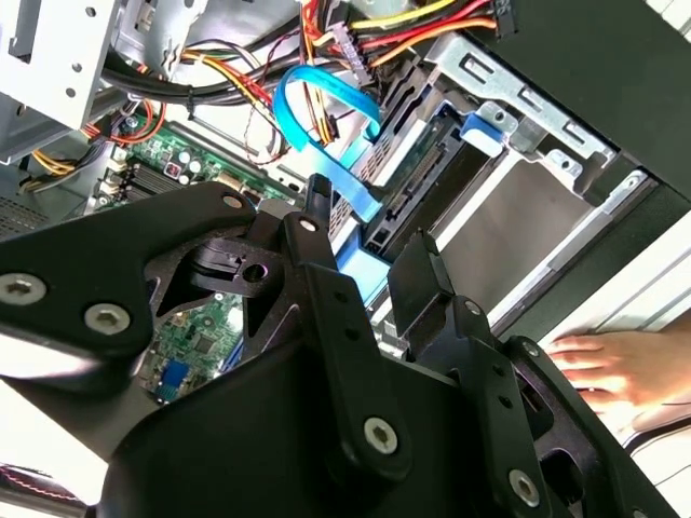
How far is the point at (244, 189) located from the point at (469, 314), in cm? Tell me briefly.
Taking depth into account, the point at (244, 189) and the point at (469, 314) are 24.8 cm apart.
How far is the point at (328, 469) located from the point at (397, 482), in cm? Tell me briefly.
Taking depth into account, the point at (328, 469) and the point at (397, 482) are 1.0 cm apart.
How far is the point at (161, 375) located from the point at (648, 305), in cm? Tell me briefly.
Taking depth into account, the point at (161, 375) and the point at (648, 305) are 49.2 cm apart.
